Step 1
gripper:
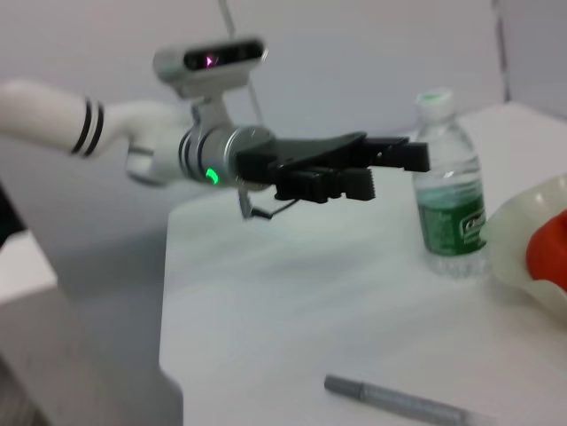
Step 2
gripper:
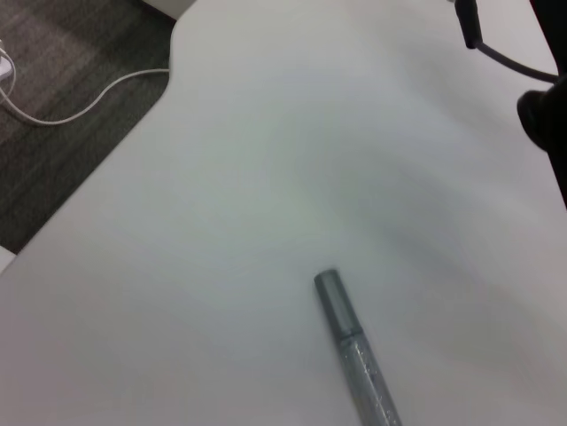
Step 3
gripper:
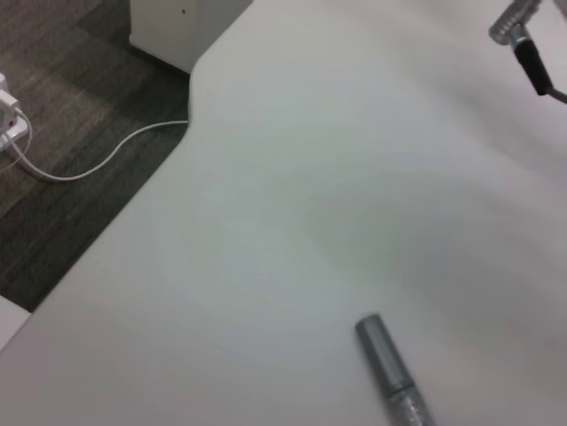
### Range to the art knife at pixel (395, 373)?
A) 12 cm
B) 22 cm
B)

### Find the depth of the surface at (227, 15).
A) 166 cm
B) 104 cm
B)

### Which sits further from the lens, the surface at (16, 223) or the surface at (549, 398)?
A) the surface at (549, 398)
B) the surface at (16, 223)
B)

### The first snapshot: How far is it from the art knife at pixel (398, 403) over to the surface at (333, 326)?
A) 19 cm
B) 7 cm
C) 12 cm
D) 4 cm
C)

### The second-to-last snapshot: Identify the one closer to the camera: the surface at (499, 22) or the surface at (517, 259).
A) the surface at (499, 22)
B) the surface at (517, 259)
B)

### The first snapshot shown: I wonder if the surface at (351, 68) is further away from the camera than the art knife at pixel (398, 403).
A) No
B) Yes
B)

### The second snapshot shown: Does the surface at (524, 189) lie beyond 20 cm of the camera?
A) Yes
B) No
A)

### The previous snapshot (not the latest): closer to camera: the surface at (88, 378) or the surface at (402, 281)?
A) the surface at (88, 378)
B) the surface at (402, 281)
A)

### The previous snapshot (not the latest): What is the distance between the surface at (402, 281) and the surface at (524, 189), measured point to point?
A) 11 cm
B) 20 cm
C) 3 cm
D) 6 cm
A)

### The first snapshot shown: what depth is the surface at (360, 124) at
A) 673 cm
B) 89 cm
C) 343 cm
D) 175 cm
B)

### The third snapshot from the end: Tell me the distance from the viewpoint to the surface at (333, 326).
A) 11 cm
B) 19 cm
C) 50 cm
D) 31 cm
C)

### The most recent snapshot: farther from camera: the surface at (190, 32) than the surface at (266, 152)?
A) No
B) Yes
B)

